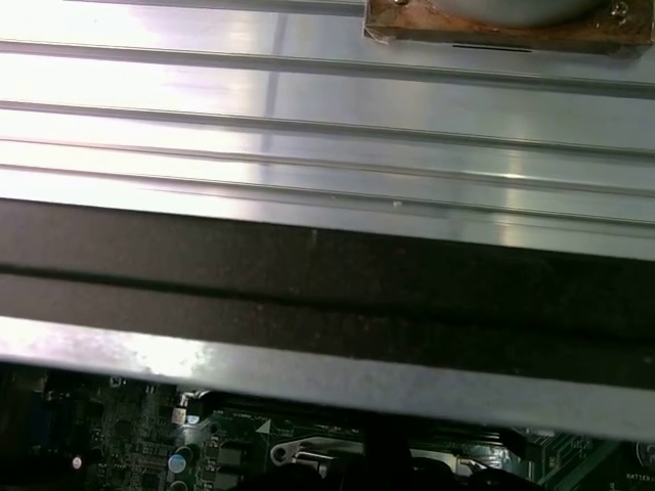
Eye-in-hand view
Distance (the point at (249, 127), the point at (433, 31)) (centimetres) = 11.3
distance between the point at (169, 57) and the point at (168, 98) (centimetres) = 2.5
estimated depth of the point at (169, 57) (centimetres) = 22.7
